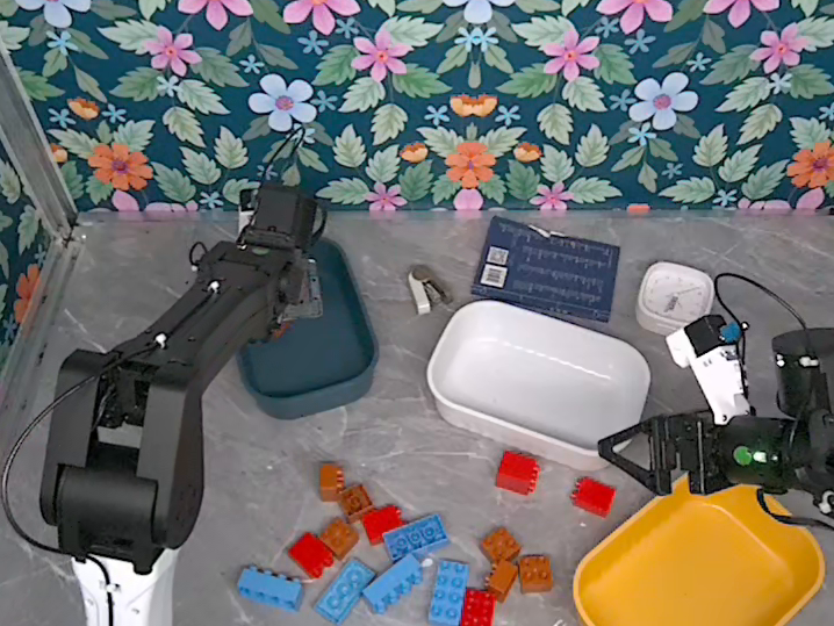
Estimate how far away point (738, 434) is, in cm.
69.6
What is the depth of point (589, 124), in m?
1.15
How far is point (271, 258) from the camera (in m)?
0.76
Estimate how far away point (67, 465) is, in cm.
56.4
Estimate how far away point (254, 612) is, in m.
0.87
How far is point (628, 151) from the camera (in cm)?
117.7
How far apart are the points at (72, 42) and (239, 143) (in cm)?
23.9
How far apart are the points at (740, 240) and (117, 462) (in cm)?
92.5
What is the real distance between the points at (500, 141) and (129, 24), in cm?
49.2
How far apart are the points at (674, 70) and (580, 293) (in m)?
0.31
